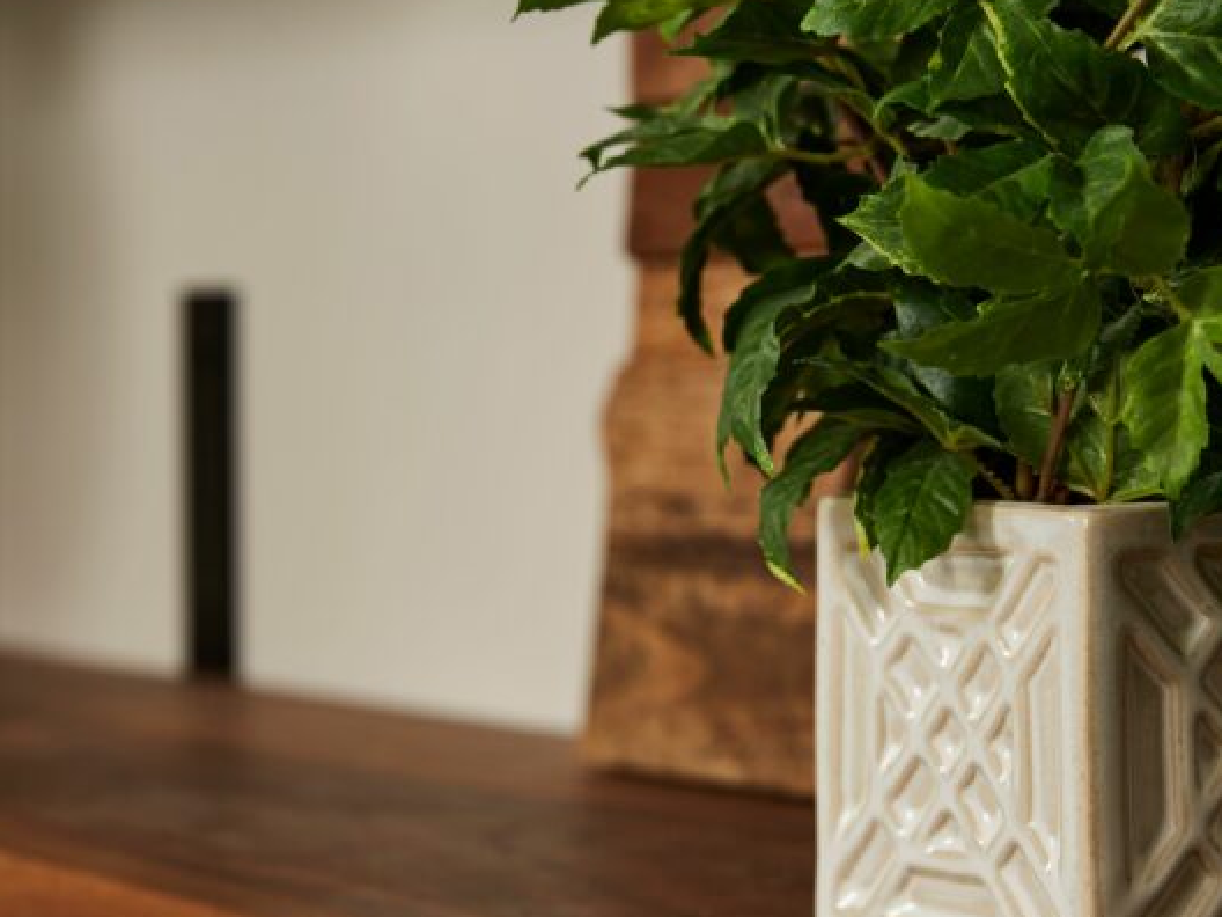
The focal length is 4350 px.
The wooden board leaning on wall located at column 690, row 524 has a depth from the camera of 4.4 feet.
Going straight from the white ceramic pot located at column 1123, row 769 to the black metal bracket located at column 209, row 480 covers 2.6 feet.
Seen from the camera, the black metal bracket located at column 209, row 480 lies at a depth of 5.5 feet.
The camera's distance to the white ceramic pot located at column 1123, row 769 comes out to 3.1 feet.
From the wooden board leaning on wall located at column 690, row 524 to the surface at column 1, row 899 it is 0.8 feet.
